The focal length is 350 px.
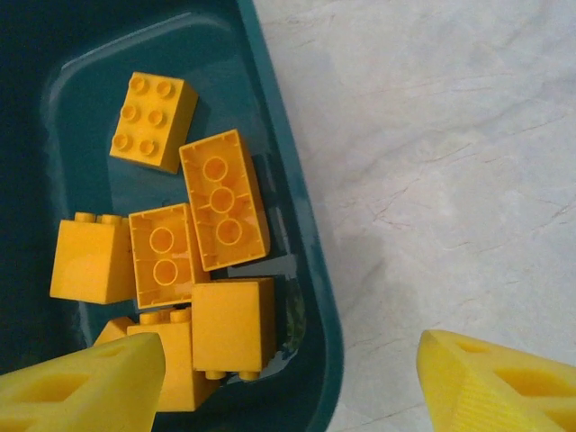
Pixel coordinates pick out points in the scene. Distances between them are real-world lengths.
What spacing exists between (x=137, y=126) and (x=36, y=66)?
8.3cm

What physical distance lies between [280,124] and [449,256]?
110mm

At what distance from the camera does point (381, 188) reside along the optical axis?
0.183 metres

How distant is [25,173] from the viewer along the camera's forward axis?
202mm

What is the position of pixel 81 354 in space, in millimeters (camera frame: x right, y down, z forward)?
(-45, 30, 78)

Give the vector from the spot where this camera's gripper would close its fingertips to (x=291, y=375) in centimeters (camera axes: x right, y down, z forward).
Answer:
(0.2, 4.5, 8.5)

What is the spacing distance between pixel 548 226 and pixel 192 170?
0.174 meters

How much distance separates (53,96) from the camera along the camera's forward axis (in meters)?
0.221

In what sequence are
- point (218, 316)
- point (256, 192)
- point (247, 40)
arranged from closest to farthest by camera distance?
1. point (218, 316)
2. point (256, 192)
3. point (247, 40)

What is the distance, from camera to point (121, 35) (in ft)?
0.704

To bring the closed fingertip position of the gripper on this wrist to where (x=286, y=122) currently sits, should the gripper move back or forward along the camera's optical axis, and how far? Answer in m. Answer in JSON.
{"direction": "forward", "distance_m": 0.030}

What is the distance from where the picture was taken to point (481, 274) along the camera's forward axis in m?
0.169

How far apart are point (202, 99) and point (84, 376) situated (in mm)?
168

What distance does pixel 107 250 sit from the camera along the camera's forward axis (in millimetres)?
170

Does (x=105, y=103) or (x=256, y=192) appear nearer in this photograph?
(x=256, y=192)

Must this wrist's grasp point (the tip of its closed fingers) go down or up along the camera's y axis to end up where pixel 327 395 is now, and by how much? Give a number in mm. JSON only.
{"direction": "down", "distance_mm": 22}

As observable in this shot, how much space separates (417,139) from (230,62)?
11.3 cm

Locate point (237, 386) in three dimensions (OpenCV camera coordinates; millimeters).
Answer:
(-24, 88, 183)

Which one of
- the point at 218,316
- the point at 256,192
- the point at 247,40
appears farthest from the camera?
the point at 247,40

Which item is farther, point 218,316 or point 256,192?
point 256,192

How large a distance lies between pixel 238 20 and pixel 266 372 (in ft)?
0.638

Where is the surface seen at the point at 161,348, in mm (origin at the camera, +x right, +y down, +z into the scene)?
(-33, 35, 94)

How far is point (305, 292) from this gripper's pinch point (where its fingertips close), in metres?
0.090

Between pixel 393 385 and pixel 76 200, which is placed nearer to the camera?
pixel 393 385

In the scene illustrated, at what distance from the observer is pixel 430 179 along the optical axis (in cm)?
17.9

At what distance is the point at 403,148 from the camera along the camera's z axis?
0.183 metres

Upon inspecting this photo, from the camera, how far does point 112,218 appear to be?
6.90 inches
